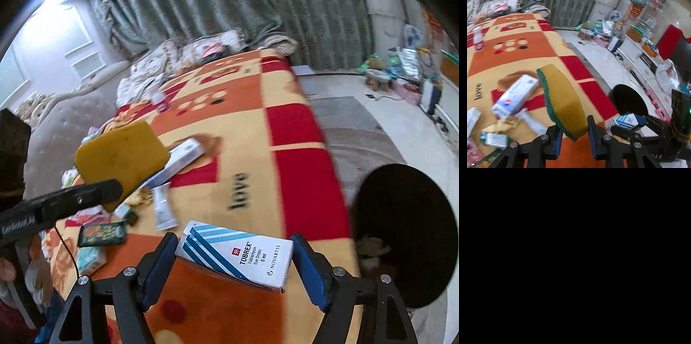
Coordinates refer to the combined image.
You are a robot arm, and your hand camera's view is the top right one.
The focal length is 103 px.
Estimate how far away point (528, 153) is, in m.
0.063
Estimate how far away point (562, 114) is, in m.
0.079
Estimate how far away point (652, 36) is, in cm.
128.3
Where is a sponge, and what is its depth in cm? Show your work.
Pixel: (562, 100)
Endpoints: (546, 109), (578, 96)
Apparent size = sqrt((578 - 546)**2 + (109 - 96)**2) = 35 px
True size ~ 2.8 cm
Distance from the camera = focal length * true size / apparent size = 103 * 2.8 / 35 = 8.2 cm
